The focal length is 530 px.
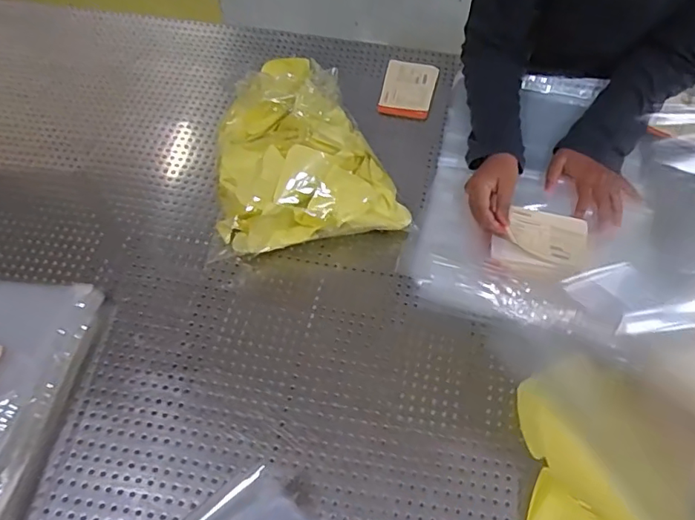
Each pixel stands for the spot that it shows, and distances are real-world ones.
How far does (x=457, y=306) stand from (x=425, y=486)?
0.226 metres

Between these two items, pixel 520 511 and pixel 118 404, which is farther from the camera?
pixel 118 404

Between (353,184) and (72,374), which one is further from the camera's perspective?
(353,184)

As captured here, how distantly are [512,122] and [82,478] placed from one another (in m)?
0.741

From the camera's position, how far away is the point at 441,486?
0.578 m

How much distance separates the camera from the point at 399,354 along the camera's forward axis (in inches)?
26.04

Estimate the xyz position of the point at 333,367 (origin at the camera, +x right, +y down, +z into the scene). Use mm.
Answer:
(-16, 132, 654)

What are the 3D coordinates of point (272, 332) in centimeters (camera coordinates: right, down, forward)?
(-9.4, 9.2, 68.4)

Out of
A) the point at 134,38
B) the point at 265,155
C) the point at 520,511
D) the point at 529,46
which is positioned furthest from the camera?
the point at 134,38

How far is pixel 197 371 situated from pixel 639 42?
0.825 m

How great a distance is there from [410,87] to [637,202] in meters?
0.418

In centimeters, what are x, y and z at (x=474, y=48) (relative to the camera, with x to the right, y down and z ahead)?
(20.7, -34.2, 85.5)

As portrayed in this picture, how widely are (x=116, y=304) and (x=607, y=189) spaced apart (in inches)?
27.14

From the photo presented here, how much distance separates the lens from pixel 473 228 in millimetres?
726

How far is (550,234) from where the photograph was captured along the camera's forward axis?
72.1 cm

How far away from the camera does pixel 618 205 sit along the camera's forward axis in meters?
0.746

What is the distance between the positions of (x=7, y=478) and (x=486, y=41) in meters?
0.845

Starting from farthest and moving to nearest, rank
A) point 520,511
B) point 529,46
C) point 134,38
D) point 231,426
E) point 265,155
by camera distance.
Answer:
point 134,38, point 529,46, point 265,155, point 231,426, point 520,511

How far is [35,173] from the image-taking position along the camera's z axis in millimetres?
869

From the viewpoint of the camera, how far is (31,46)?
93.3cm

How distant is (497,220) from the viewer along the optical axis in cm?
71.1

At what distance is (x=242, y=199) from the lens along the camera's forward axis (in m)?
0.706
